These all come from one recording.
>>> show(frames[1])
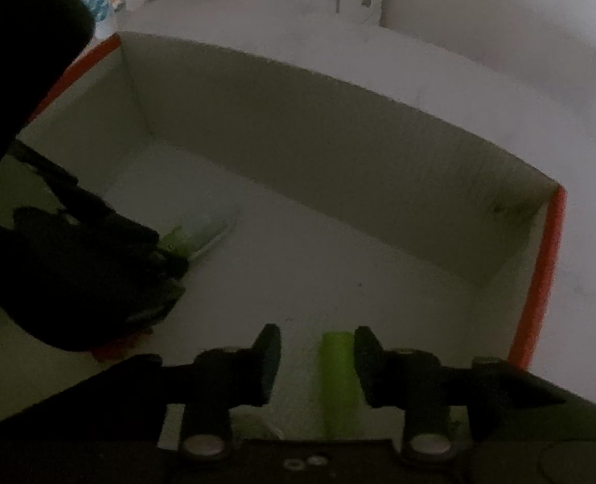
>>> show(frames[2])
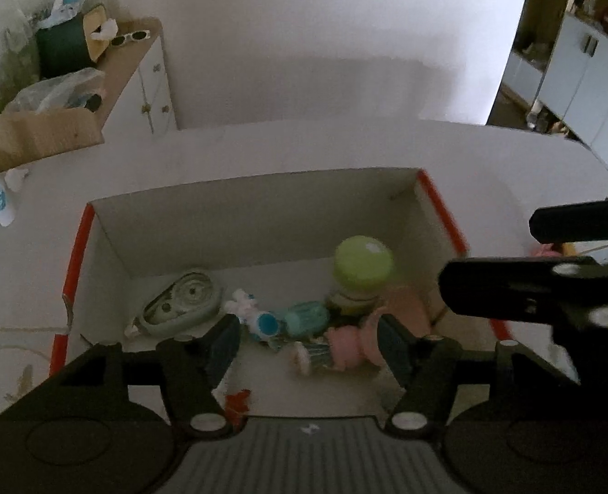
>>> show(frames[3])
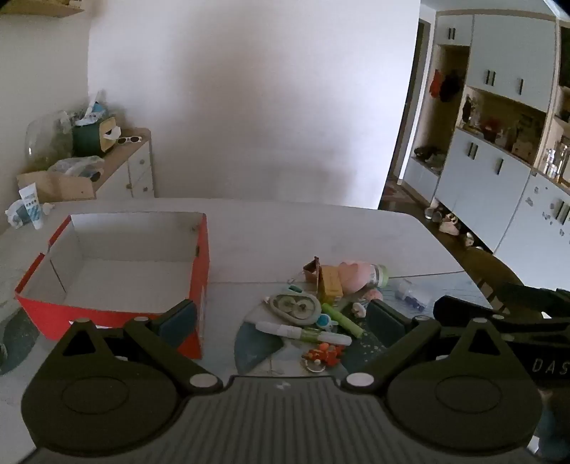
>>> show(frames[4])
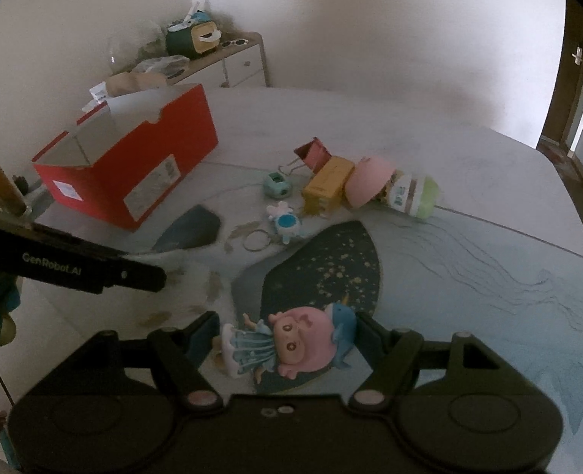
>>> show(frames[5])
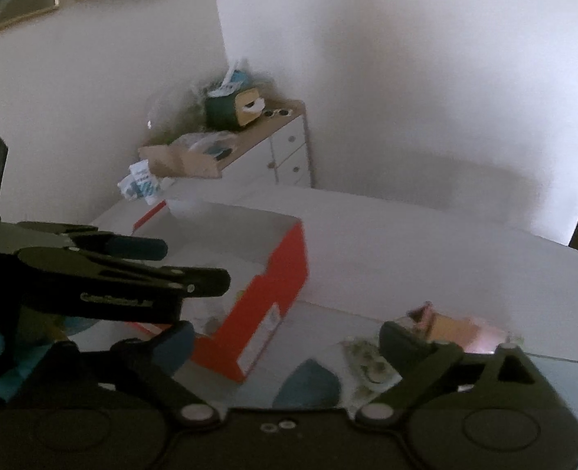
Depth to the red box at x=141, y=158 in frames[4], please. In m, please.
0.298
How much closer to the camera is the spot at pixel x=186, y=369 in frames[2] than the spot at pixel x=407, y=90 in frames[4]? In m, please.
0.901
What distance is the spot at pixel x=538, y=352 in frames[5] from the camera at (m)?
0.287
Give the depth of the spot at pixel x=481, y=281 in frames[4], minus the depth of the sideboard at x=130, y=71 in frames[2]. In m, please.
-0.375
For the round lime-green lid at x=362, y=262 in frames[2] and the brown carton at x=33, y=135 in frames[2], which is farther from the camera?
brown carton
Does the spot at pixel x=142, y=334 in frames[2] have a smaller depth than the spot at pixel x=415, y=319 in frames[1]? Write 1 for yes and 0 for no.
0
